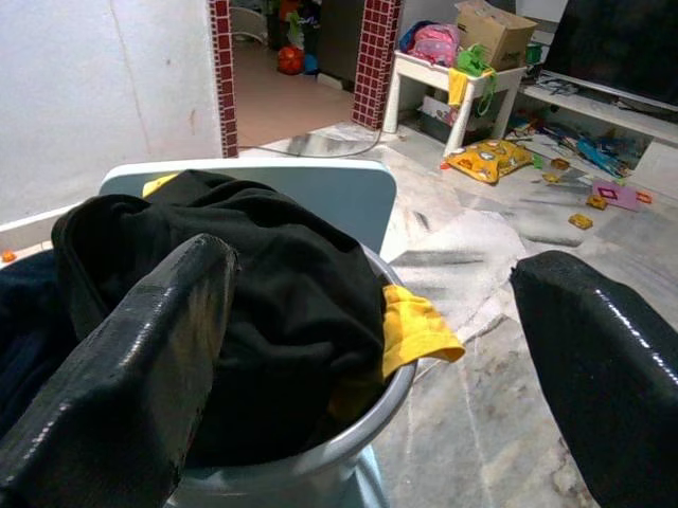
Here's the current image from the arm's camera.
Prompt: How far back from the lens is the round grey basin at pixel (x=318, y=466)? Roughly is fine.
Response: 11 in or so.

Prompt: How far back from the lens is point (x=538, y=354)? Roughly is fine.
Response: 4 in or so.

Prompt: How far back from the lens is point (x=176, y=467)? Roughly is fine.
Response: 3 in or so.

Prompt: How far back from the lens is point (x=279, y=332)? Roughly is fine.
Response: 10 in or so.

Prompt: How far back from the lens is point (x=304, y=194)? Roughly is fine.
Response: 21 in or so.

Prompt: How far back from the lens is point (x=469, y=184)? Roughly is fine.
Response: 68 in or so.

